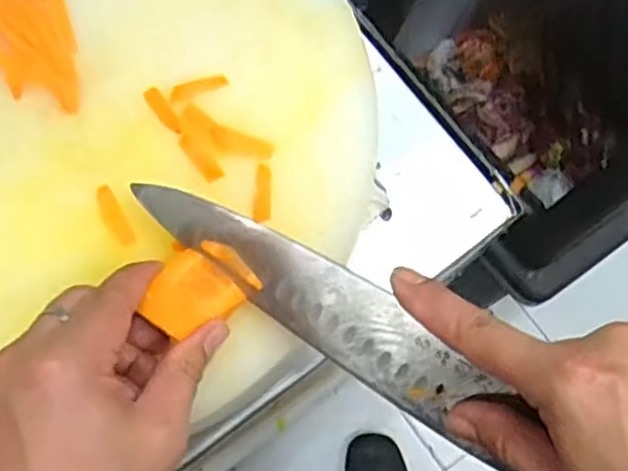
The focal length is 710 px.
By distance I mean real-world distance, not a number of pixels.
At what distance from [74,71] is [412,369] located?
0.820 ft

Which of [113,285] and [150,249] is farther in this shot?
[150,249]

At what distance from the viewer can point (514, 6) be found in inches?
37.28

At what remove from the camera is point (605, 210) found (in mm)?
1031

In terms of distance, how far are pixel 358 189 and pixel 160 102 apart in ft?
0.41

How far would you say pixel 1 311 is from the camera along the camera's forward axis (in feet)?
1.20

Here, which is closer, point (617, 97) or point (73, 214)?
point (73, 214)

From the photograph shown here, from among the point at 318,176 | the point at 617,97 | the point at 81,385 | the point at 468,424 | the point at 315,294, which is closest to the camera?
the point at 81,385

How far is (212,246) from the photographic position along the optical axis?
1.163 feet

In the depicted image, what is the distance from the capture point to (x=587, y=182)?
102.2 cm

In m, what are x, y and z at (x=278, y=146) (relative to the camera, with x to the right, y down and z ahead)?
(-0.020, -0.049, 0.387)

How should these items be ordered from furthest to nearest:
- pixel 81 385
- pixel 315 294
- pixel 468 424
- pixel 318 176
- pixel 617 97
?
pixel 617 97 → pixel 318 176 → pixel 315 294 → pixel 468 424 → pixel 81 385

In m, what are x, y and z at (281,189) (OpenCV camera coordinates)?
(-0.018, -0.025, 0.381)

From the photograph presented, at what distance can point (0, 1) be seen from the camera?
0.41m

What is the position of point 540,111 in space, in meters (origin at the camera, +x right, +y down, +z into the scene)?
(0.323, -0.178, 1.009)

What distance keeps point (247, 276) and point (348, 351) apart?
0.06 metres

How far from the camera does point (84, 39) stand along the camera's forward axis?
404mm

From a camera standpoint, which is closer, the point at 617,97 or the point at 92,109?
the point at 92,109

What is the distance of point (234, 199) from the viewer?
0.38 meters

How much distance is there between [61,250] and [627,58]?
2.595 feet

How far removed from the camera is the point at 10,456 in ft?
0.89

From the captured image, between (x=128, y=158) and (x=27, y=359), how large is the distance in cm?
14.6
